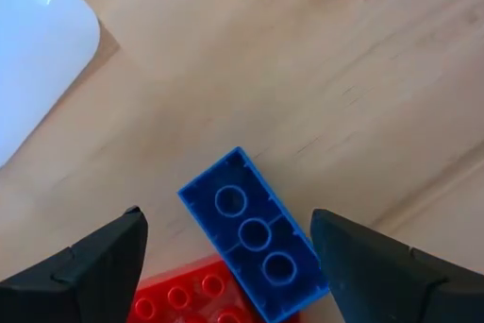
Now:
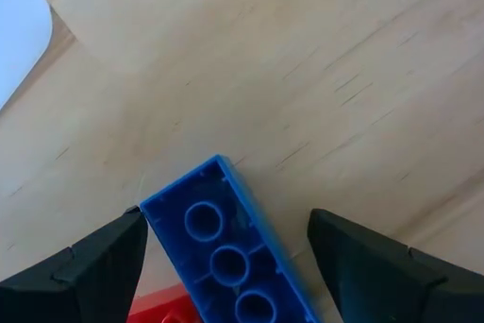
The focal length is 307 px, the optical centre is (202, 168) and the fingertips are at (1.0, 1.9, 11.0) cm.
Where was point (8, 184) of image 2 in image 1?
[56, 173]
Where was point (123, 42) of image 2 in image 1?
[161, 51]
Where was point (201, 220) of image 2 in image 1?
[228, 200]
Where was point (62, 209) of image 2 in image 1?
[106, 194]
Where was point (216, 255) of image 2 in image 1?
[243, 227]
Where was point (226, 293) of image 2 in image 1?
[253, 259]
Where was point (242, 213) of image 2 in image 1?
[262, 191]
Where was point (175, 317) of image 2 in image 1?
[214, 276]
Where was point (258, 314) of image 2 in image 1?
[280, 272]
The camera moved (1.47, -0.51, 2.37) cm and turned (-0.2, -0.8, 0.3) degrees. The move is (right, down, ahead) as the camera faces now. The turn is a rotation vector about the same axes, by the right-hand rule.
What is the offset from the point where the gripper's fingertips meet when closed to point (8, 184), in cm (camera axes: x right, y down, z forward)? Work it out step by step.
Same point in image 1: (56, 173)
Lens distortion: small
Corrected for the turn = (56, 173) rotated by (0.2, 0.8, -0.3) degrees = (61, 173)
Shift in x = 61 - 8 = 53 px
Pixels from centre = 61 - 202 = -141 px
Depth = (focal length · move right - pixels from centre · move ahead) / shift = (307 · 1.47 - (-141) · 2.37) / 53 = (451.29 - (-334.17)) / 53 = 785.46 / 53 = 14.8 cm
Right of the camera ≈ -9.5 cm
Down from the camera ≈ 0.8 cm
From the fingertips = (right, down, depth) - fingertips = (-9.5, 0.8, 14.8) - (1.0, 1.9, 11.0) = (-10.5, -1.1, 3.8) cm
Between the fingers? no
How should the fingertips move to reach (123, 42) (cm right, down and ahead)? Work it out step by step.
Same point in image 1: (161, 51)
Lens distortion: small
Corrected for the turn = (161, 51) rotated by (0.2, 0.8, -0.3) degrees = (165, 50)
Shift in x = 165 - 123 = 42 px
Pixels from centre = 165 - 202 = -37 px
Depth = (focal length · move right - pixels from centre · move ahead) / shift = (307 · 1.47 - (-37) · 2.37) / 42 = (451.29 - (-87.69)) / 42 = 538.98 / 42 = 12.8 cm
Right of the camera = (x - centre x) · depth / focal length = (123 - 202) · 12.8 / 307 = -3.3 cm
Down from the camera = (y - centre y) · depth / focal length = (42 - 168) · 12.8 / 307 = -5.3 cm
From the fingertips = (right, down, depth) - fingertips = (-3.3, -5.3, 12.8) - (1.0, 1.9, 11.0) = (-4.3, -7.2, 1.8) cm
Between the fingers? no
